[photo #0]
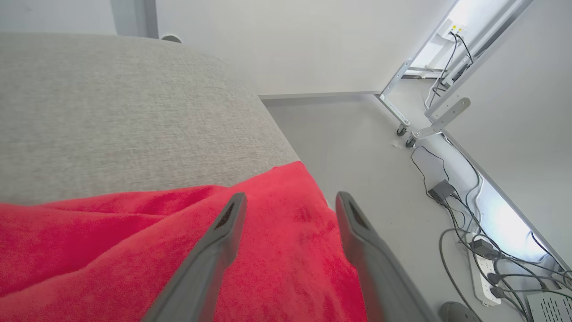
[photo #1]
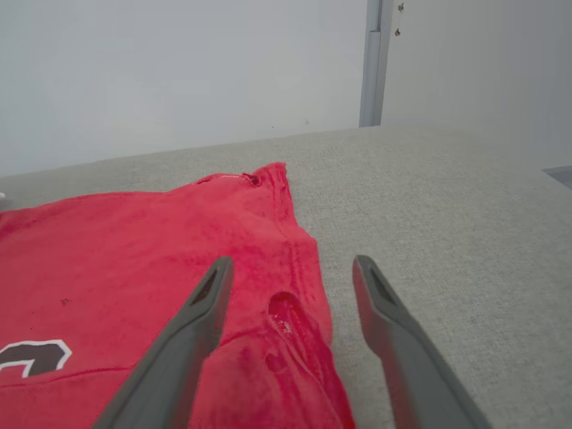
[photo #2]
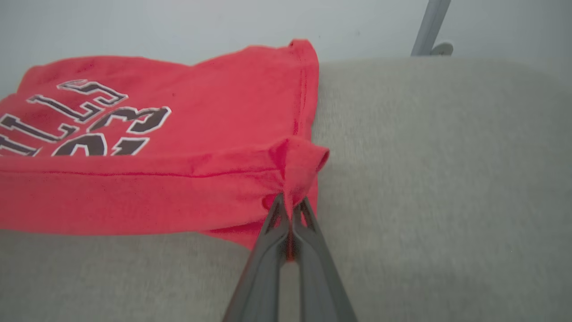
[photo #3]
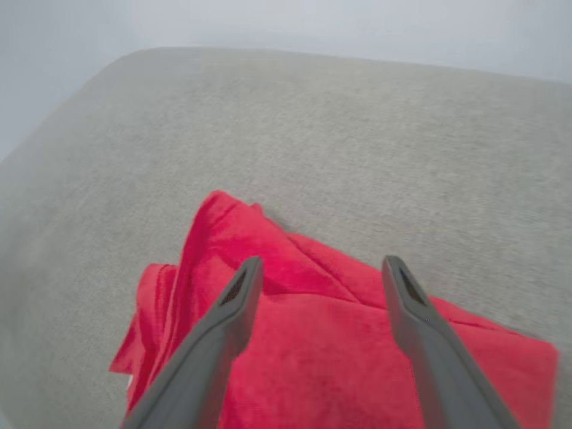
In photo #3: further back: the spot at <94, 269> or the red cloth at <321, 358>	The spot at <94, 269>.
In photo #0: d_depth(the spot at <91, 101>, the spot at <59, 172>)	5.0 cm.
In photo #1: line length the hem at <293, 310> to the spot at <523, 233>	17.4 cm.
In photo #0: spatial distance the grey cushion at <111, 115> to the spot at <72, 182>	7.4 cm.
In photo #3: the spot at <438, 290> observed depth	17.2 cm.
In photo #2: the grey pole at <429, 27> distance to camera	39.5 cm.
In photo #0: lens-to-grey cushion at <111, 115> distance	19.5 cm.
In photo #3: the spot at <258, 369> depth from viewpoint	17.6 cm.
